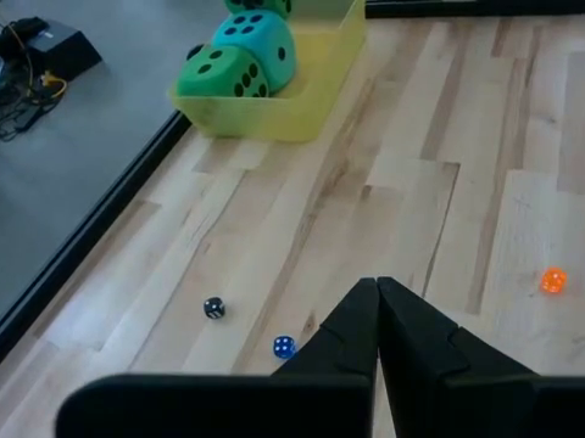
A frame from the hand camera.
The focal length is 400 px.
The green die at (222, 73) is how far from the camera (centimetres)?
43.7 centimetres, roughly.
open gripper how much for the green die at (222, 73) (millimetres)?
I'd put it at 92 millimetres.
